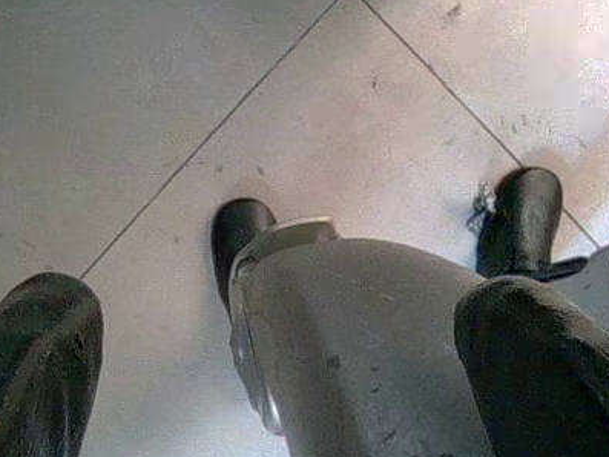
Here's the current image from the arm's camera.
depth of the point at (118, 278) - 60.0 centimetres
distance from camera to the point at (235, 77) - 59.6 centimetres
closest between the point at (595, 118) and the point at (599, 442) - The point at (599, 442)
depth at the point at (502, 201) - 62.8 centimetres
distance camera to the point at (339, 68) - 60.8 centimetres
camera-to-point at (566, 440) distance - 7.5 centimetres
